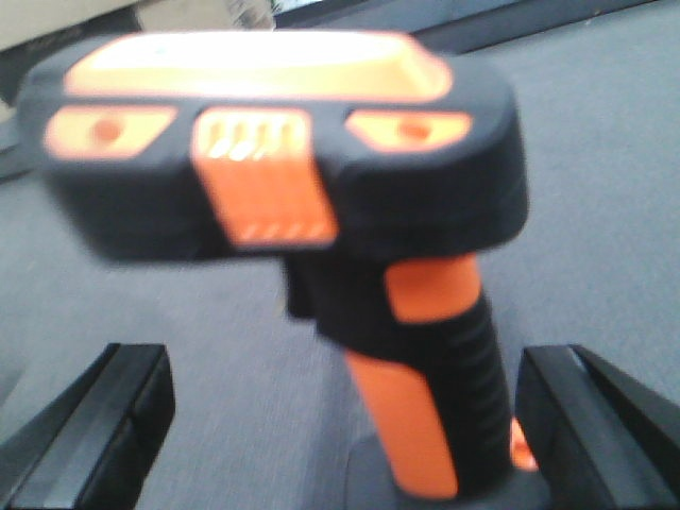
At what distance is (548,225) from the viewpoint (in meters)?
0.327

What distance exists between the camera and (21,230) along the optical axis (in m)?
0.574

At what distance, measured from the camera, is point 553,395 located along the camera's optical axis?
93 millimetres

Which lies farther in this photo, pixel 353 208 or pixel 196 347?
pixel 196 347

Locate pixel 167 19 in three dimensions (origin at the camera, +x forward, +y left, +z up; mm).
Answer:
(683, 224, 284)

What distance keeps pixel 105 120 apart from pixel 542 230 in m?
0.279

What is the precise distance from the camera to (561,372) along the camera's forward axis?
96 mm

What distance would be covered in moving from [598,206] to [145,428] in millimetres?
310

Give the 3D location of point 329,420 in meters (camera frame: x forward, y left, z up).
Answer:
(0.252, 0.005, -0.087)

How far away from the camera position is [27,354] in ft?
1.220

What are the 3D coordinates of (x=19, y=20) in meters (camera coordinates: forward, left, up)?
(0.673, 0.410, 0.279)

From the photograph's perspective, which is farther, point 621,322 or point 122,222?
point 621,322

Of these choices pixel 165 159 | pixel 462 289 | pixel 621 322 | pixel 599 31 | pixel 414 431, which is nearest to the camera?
pixel 165 159

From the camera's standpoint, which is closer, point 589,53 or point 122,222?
point 122,222

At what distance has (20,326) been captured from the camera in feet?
1.329

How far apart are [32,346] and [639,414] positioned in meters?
0.401

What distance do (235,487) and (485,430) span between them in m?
0.130

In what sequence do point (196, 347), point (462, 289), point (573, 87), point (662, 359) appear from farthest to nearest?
point (573, 87), point (196, 347), point (662, 359), point (462, 289)

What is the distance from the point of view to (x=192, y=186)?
0.102 meters

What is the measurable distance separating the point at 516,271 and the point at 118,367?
0.816 ft

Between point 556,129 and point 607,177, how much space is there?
3.50 inches

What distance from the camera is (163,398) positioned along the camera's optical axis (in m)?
0.102

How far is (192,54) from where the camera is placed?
0.395 ft
